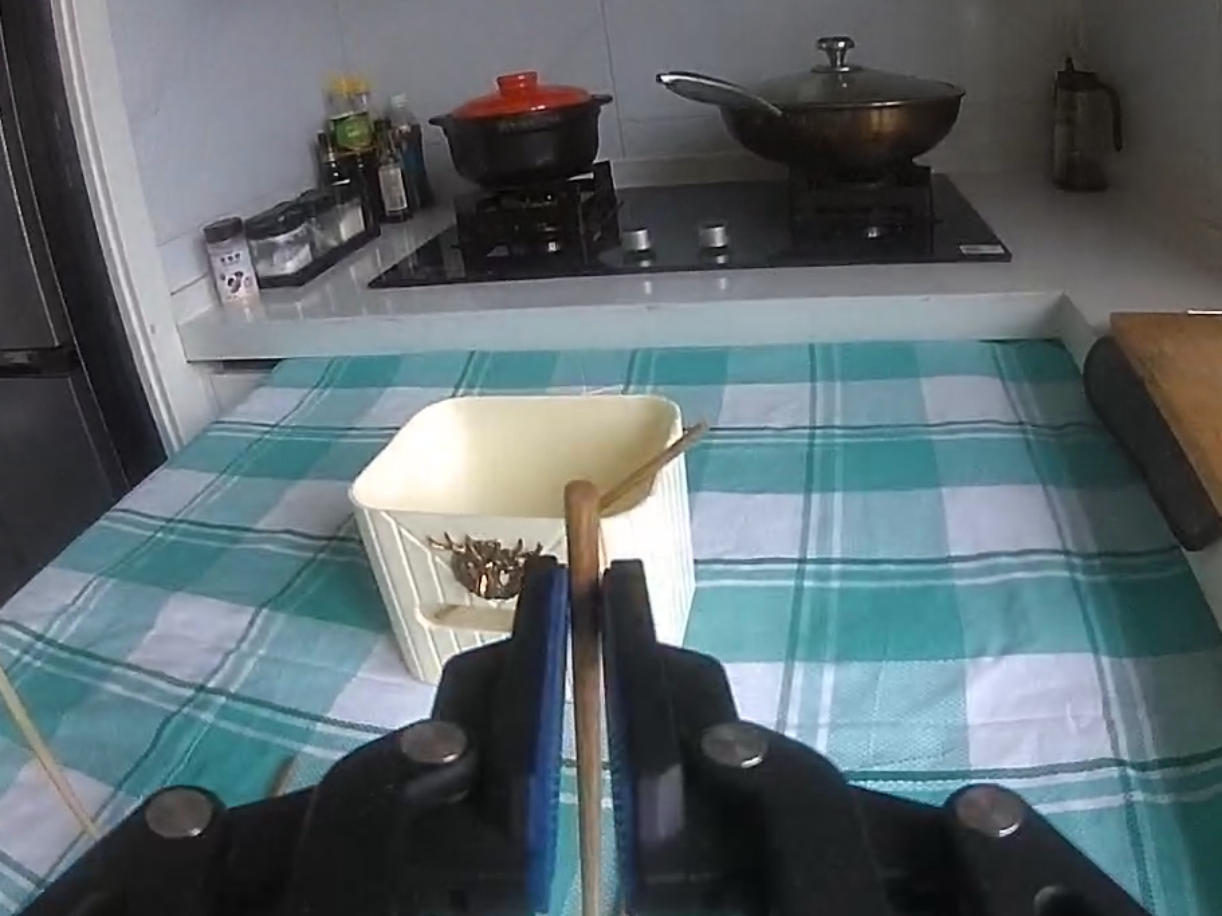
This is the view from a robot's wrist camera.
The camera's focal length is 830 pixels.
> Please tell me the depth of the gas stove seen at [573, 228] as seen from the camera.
1.063 m
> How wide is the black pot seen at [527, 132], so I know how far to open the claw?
0.211 m
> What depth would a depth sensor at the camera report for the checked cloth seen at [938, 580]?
0.464 m
